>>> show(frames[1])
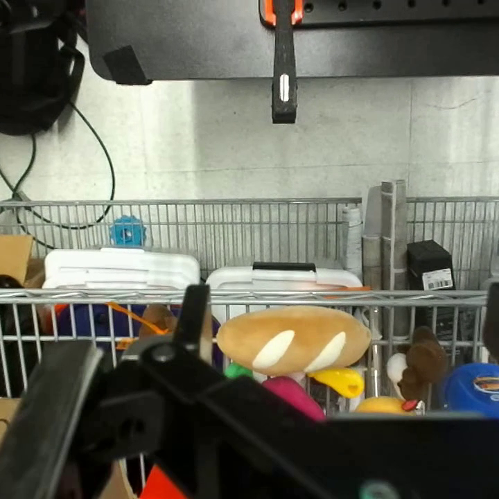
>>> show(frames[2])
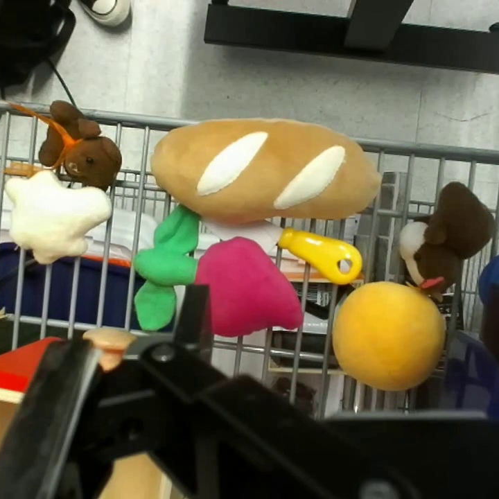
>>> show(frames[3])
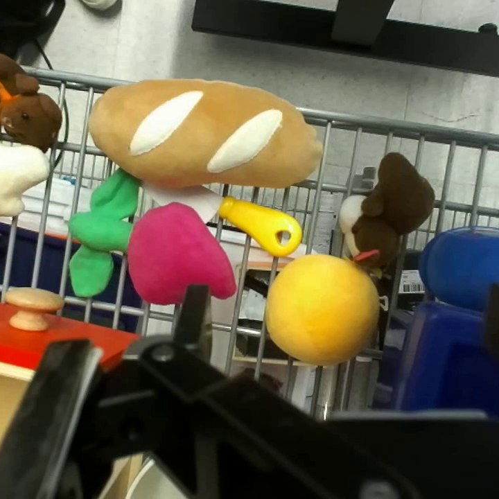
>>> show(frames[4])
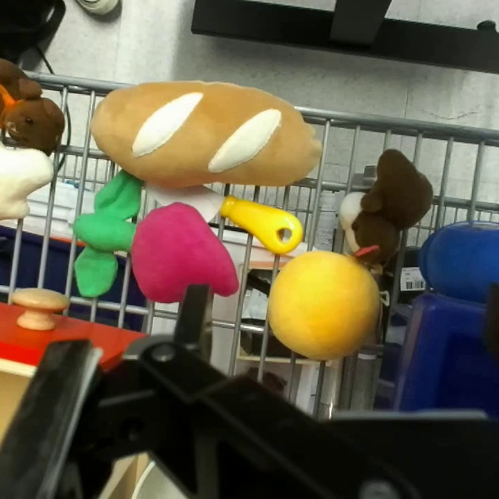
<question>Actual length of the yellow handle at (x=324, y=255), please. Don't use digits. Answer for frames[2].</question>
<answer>two inches</answer>
